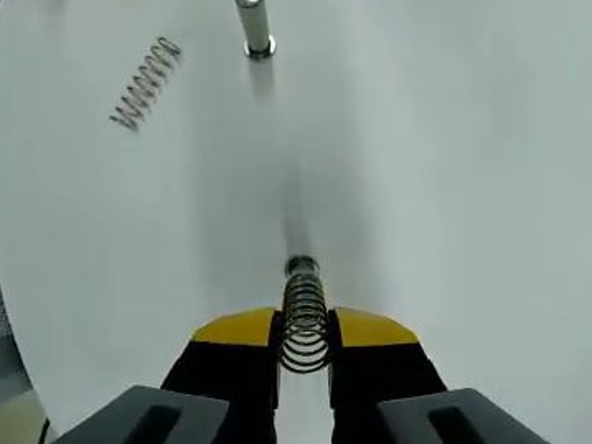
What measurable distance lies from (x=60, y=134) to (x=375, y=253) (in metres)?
0.189

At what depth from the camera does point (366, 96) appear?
0.168m

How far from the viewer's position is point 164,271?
0.174m

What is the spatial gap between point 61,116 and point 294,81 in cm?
13.8

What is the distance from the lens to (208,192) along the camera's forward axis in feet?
0.559

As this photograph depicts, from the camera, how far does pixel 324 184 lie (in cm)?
17.1

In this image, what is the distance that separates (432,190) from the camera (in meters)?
0.172

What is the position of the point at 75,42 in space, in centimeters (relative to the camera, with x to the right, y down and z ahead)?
(-13.7, -10.4, 16.2)

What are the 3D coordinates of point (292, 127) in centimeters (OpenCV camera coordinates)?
(-0.2, -4.6, 16.8)

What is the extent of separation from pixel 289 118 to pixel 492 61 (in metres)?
0.126

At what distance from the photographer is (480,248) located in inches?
6.92

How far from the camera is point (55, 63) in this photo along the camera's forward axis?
163 millimetres

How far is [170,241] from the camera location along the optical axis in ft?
0.566

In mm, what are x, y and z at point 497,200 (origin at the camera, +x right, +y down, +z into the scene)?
(113, -8, 174)

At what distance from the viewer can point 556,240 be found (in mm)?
177

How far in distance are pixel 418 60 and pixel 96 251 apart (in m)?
0.206

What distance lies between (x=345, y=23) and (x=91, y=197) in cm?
16.9

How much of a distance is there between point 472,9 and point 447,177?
0.107 metres
